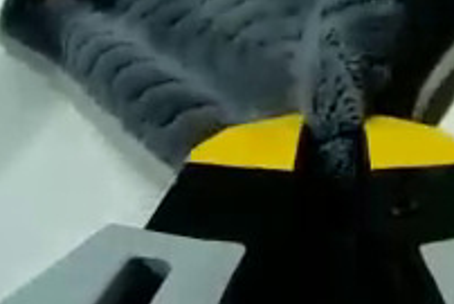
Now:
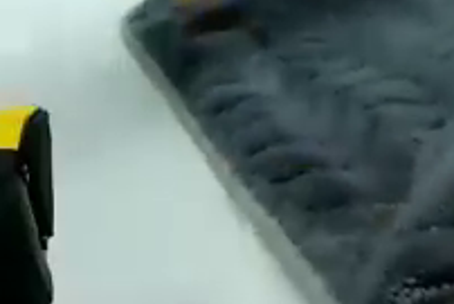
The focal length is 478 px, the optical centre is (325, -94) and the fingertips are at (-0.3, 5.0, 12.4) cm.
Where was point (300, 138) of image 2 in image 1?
[176, 78]
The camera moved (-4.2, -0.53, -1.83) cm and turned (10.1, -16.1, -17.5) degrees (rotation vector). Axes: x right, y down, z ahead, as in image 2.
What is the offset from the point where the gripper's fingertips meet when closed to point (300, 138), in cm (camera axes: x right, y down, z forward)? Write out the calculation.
In image 1: (176, 78)
Lens distortion: too large to triangulate
Depth by eye ≈ 17.9 cm
Right of the camera ≈ -1.1 cm
Down from the camera ≈ 9.5 cm
From the fingertips = (right, down, depth) - fingertips = (-1.1, 9.5, 17.9) - (-0.3, 5.0, 12.4) = (-0.8, 4.5, 5.5) cm
Between the fingers? no
